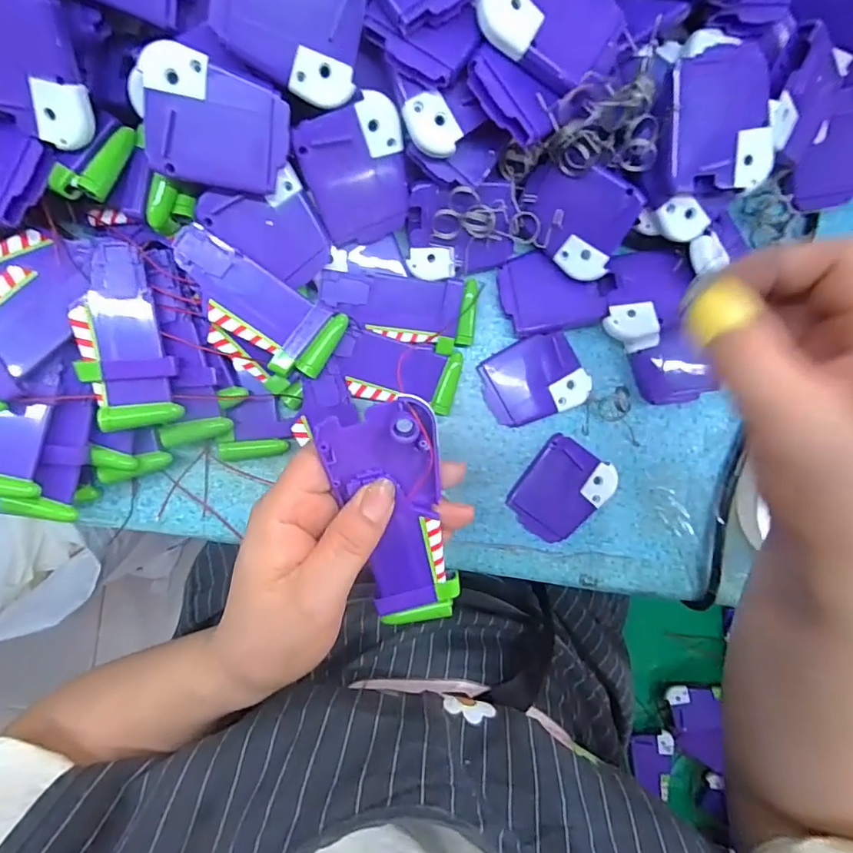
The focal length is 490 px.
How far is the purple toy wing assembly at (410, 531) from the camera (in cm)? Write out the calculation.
Edge pixels: (369, 407), (432, 620)
Physical span ~ 10.6 cm
Span in the image = sqrt((432 - 369)**2 + (620 - 407)**2) = 222 px
Distance from the camera = focal length * physical span / span in the image = 490 * 10.6 / 222 = 23.4 cm
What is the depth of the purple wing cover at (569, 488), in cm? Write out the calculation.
Edge pixels: (592, 453), (530, 533)
Physical span ~ 6.3 cm
Span in the image = sqrt((592 - 530)**2 + (533 - 453)**2) = 101 px
Distance from the camera = focal length * physical span / span in the image = 490 * 6.3 / 101 = 30.6 cm
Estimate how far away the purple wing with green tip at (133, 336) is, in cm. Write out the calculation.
Edge pixels: (99, 240), (157, 425)
Physical span ~ 9.8 cm
Span in the image = sqrt((157 - 99)**2 + (425 - 240)**2) = 194 px
Distance from the camera = focal length * physical span / span in the image = 490 * 9.8 / 194 = 24.8 cm
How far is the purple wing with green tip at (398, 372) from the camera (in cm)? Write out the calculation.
Edge pixels: (334, 356), (458, 384)
Physical span ~ 7.5 cm
Span in the image = sqrt((458 - 334)**2 + (384 - 356)**2) = 127 px
Distance from the camera = focal length * physical span / span in the image = 490 * 7.5 / 127 = 28.9 cm
